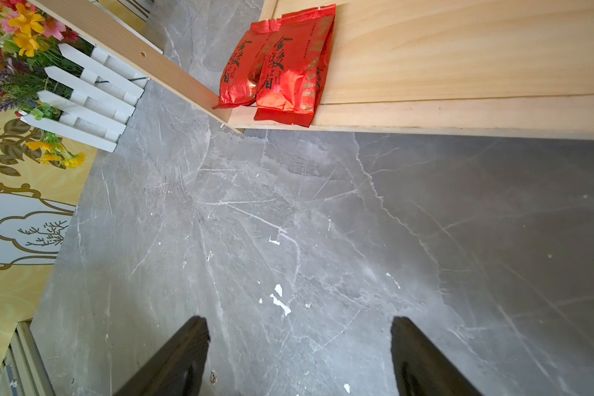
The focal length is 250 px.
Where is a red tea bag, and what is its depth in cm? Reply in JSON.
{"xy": [244, 66], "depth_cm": 23.7}
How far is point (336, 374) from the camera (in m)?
0.17
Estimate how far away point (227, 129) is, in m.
0.31
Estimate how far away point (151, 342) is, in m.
0.28
